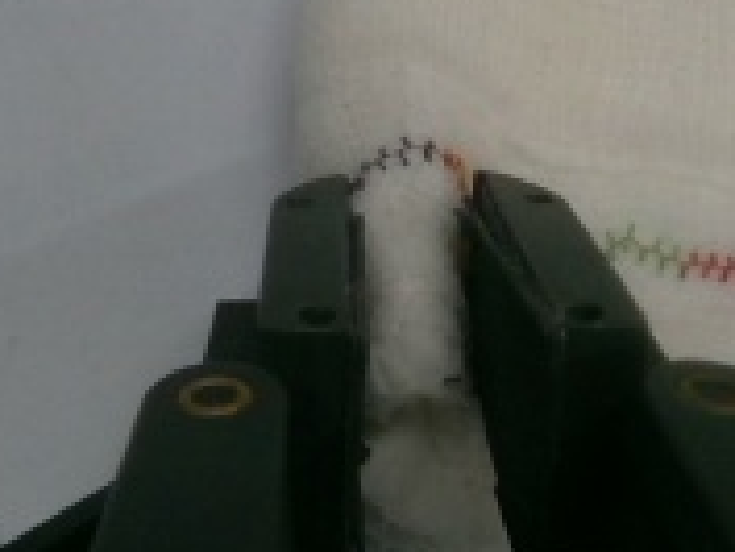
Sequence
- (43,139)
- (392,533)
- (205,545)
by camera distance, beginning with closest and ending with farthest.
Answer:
(205,545) < (392,533) < (43,139)

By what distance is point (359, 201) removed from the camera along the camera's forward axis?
0.096 m

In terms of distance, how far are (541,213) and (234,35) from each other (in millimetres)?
64

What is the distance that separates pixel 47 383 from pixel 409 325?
0.049m

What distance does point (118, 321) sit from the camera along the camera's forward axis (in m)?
0.115

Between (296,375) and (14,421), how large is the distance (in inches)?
2.09

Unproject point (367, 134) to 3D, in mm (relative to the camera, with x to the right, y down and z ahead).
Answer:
(0, -16, 99)

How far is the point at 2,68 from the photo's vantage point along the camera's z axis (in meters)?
0.123

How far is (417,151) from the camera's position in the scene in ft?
0.321

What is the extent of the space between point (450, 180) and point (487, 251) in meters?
0.015

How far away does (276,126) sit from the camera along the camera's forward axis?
12.7 cm

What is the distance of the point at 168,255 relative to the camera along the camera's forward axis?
0.118 m

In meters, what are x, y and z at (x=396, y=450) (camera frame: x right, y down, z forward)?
(0.003, 0.017, 0.093)

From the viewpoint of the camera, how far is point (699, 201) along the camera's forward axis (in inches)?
4.20

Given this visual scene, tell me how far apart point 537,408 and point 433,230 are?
0.026 metres

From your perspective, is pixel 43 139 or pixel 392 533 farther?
pixel 43 139

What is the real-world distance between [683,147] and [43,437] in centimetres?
8.5

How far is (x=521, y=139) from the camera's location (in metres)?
0.105

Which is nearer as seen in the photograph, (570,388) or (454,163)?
(570,388)

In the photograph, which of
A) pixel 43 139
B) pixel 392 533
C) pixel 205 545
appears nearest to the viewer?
pixel 205 545

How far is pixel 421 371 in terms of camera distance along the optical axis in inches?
3.56

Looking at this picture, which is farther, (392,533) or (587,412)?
(392,533)

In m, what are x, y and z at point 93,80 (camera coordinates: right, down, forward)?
(-0.039, -0.028, 0.125)
